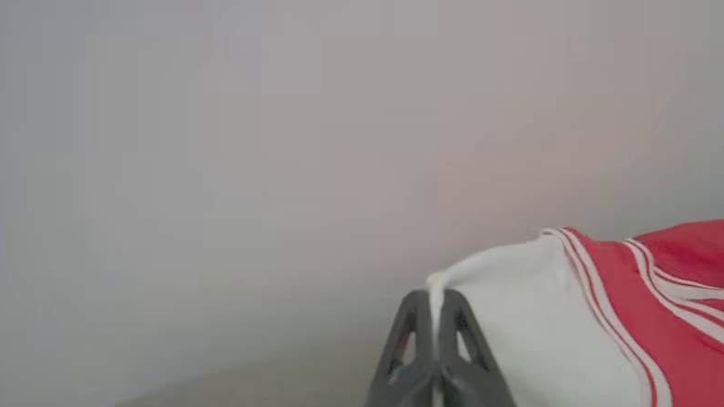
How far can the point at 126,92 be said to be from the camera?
362mm

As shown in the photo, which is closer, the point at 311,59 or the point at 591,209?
the point at 311,59

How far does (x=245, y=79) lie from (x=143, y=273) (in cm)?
21.8

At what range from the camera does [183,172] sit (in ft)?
1.308

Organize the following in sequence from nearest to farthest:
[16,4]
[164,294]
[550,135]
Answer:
[16,4] → [550,135] → [164,294]

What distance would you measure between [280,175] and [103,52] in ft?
0.480

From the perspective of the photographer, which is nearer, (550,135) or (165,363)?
(550,135)

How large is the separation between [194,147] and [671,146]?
1.419 feet

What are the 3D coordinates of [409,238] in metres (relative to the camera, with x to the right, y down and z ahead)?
(0.048, 0.035, 0.448)

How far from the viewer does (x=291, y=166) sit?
401 mm

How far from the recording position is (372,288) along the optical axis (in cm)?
48.2

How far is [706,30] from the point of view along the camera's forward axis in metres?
0.346

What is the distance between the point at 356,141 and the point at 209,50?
12.3cm

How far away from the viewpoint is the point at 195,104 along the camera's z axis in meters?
0.368

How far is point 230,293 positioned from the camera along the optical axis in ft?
1.557

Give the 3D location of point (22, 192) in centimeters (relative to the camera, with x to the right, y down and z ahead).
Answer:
(-26.9, -0.8, 40.3)

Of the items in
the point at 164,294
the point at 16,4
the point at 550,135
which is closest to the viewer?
the point at 16,4

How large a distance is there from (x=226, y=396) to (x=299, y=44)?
277mm

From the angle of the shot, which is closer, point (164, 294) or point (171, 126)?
point (171, 126)

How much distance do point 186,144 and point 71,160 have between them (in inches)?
3.49

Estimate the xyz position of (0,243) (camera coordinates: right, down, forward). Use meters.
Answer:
(-0.306, 0.035, 0.428)

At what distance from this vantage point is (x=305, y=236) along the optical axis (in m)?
0.441

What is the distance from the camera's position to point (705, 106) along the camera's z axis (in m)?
0.385
